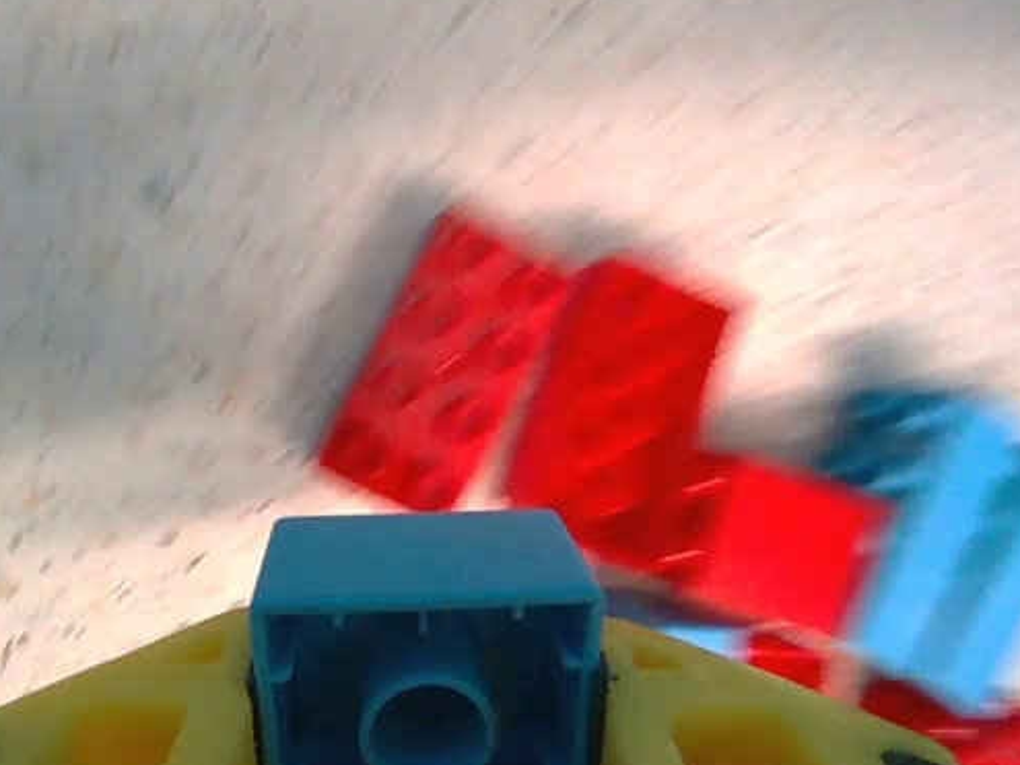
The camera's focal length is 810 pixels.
In pixel coordinates where y counts downward from the top row, which of the small square red plastic brick located at (777,543) or the red lego located at (439,382) has the larger y value?
Options: the small square red plastic brick | the red lego
-> the small square red plastic brick
In the image, which direction should the red lego located at (439,382) be nudged to increase its distance from the small square red plastic brick located at (777,543), left or right?
Options: right | left
-> left
In standard pixel coordinates, does the small square red plastic brick located at (777,543) have a larger x-coordinate than the blue brick located at (429,671)?
Options: no | yes
-> yes
Is the claim 'the red lego located at (439,382) is nearer the camera than the blue brick located at (429,671)' false?
Options: no | yes
-> yes
